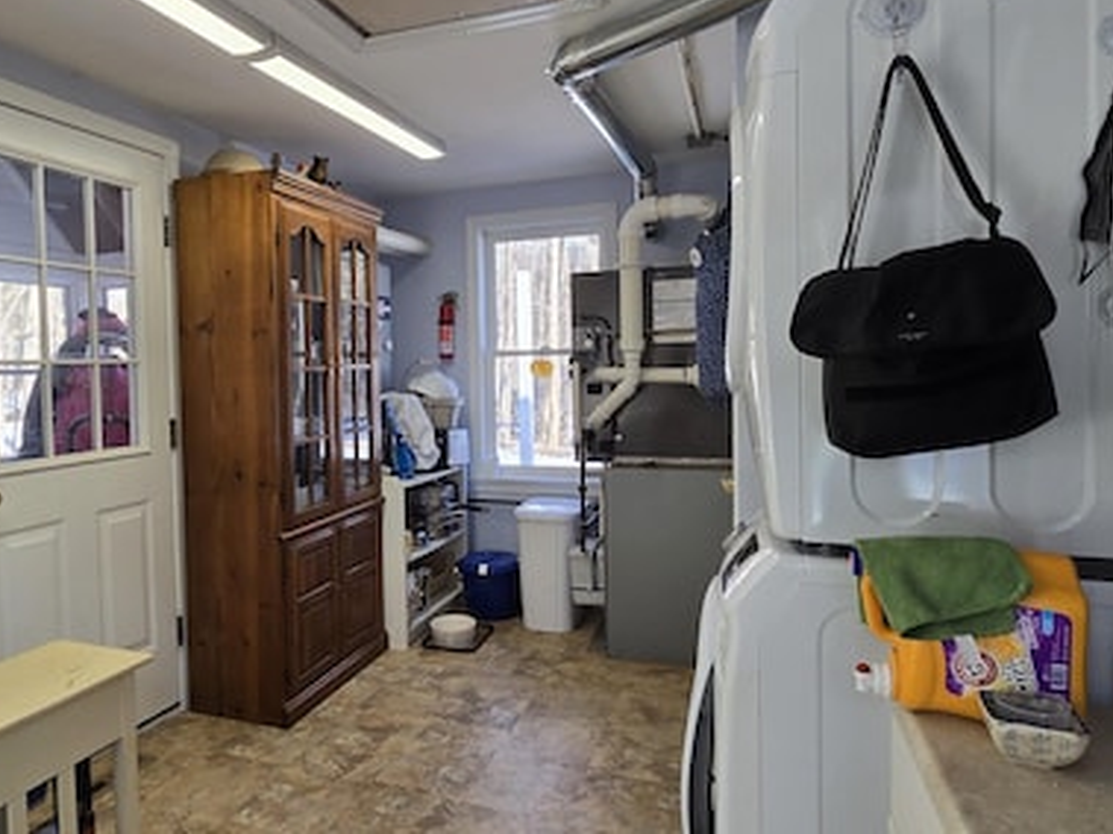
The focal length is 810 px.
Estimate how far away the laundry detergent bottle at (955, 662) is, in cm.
111.1
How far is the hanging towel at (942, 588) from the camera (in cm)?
112.7
